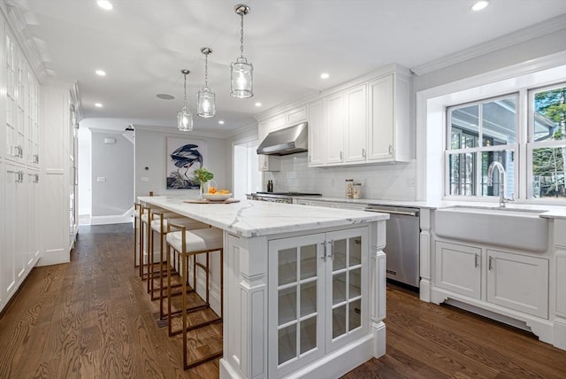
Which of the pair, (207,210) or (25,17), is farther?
(25,17)

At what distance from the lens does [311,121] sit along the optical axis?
4.45 meters

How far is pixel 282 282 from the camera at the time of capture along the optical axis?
139cm

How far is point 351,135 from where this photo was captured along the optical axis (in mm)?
3754

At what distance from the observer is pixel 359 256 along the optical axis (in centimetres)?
169

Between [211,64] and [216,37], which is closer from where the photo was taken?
[216,37]

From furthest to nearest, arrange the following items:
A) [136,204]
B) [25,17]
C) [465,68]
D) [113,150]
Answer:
[113,150] > [136,204] > [465,68] > [25,17]

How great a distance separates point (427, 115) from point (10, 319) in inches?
168

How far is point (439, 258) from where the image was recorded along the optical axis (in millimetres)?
2541

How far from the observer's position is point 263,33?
99.1 inches

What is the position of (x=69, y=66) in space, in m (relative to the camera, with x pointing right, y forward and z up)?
(-2.44, 3.28, 1.40)

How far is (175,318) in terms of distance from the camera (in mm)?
2215

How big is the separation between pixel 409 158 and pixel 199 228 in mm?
2454

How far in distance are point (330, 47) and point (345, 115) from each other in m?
1.16

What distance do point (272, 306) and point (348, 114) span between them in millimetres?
3031

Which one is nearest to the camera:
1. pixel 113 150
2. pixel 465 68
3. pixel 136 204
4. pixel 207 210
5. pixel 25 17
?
pixel 207 210

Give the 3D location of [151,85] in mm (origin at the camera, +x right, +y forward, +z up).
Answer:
(-1812, 3957, 1434)

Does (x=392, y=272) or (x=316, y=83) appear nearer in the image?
(x=392, y=272)

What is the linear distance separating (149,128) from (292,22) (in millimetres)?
5550

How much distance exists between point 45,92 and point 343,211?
411 centimetres

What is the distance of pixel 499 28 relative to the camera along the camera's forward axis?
2441 millimetres

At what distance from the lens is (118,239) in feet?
17.5

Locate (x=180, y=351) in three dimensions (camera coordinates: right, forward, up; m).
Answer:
(-0.64, 1.78, -1.00)
